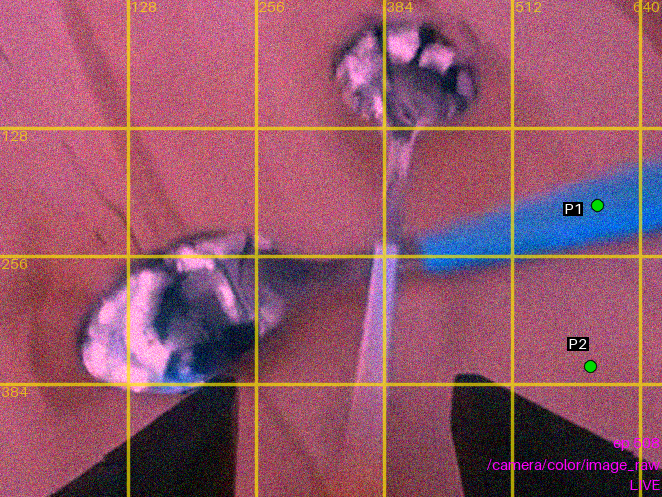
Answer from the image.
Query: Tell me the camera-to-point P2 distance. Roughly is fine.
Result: 127 millimetres
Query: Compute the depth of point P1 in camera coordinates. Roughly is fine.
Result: 134 millimetres
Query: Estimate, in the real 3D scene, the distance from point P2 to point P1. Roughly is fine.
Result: 31 millimetres
